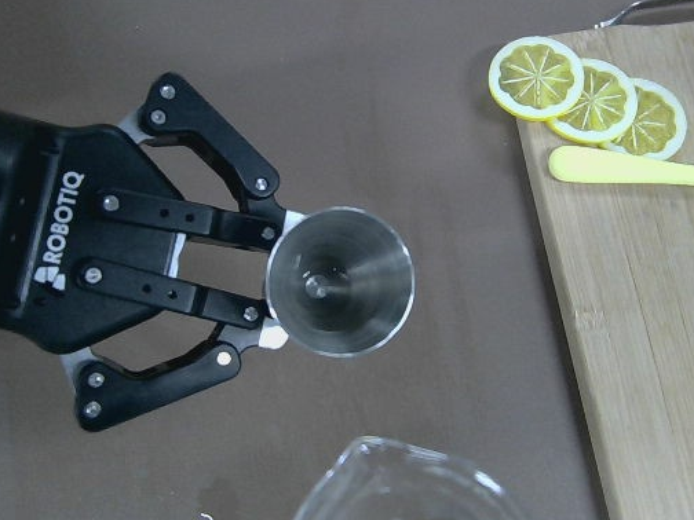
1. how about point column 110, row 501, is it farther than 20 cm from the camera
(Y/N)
Y
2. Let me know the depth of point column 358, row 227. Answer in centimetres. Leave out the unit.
21
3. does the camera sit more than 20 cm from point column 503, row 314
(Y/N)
Y
